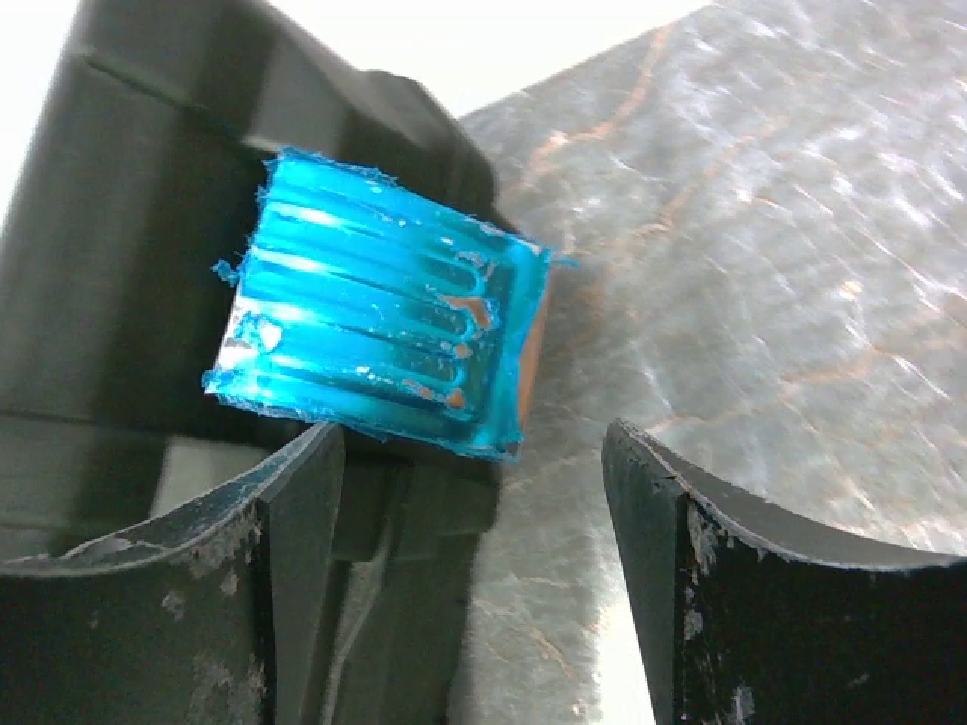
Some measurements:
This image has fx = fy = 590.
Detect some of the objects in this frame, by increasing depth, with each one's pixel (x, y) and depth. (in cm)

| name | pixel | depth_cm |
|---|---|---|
| blue plastic packet | [364, 302] | 14.7 |
| black plastic bin | [218, 289] | 15.4 |

